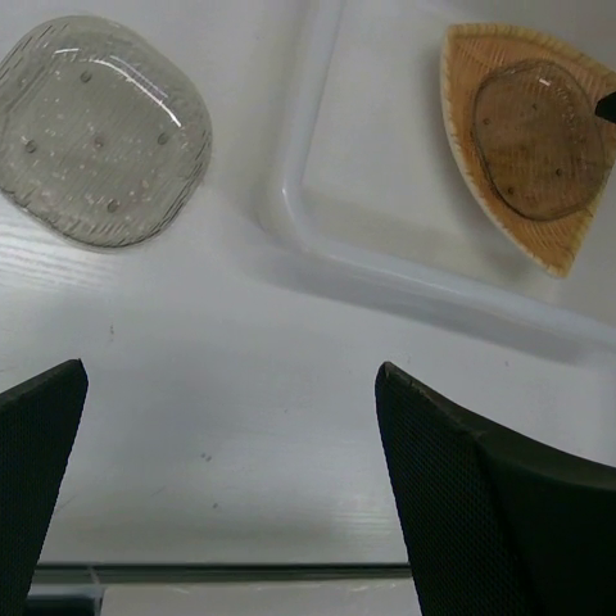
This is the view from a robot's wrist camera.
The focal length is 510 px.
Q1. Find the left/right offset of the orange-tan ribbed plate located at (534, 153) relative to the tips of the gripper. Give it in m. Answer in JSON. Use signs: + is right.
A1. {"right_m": 0.267}

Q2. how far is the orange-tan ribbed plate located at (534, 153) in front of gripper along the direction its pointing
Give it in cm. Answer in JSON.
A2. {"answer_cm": 32.5}

